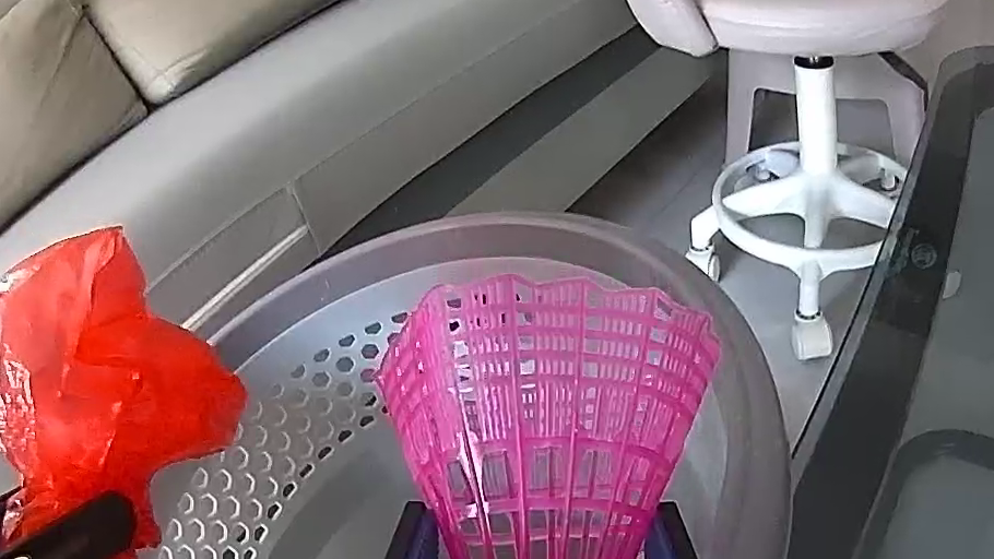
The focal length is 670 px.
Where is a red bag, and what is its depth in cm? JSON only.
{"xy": [99, 381], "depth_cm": 15.1}
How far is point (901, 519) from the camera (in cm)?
17.8
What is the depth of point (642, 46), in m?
0.881
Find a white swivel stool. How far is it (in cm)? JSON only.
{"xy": [799, 10], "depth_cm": 53.1}
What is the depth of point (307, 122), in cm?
51.0
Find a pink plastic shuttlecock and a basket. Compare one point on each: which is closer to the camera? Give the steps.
Pink plastic shuttlecock: pixel (553, 447), depth ≈ 10.4 cm
Basket: pixel (274, 436), depth ≈ 31.4 cm
Depths: 10.4 < 31.4
Answer: pink plastic shuttlecock
